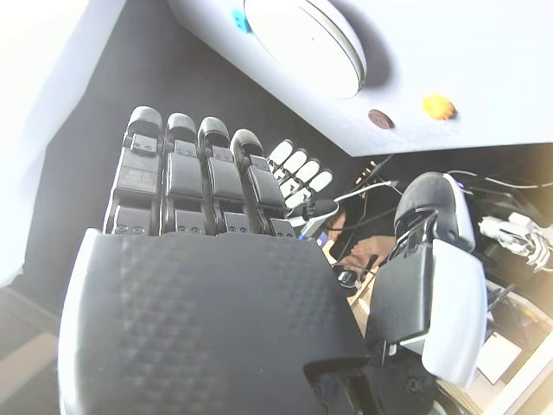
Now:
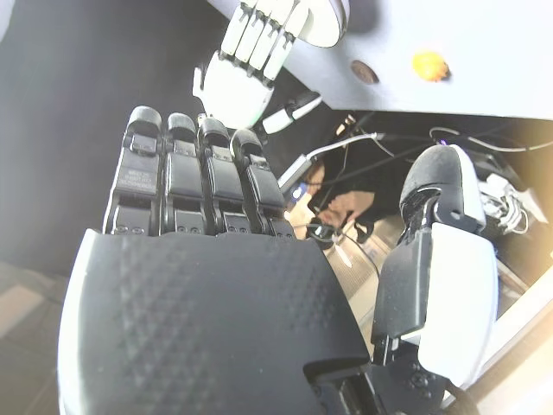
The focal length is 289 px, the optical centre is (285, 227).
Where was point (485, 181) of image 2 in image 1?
[507, 219]
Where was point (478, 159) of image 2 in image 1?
[498, 199]
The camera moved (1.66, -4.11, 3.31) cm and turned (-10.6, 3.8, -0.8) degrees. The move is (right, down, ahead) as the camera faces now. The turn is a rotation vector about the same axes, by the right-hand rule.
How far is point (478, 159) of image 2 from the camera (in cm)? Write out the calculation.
Match in image 1: (498, 199)
Lens distortion: small
Corrected for the turn = (498, 199) rotated by (10.6, -3.8, 0.8) degrees = (477, 149)
Parallax in y = 149 - 159 = -10 px
Pixels from centre = 149 - 227 = -78 px
Depth = (focal length × move down - pixels from centre × move ahead) / parallax = (289 × (-4.11) - (-78) × 3.31) / (-10) = (-1187.79 - (-258.18)) / (-10) = -929.61 / (-10) = 93.0 cm
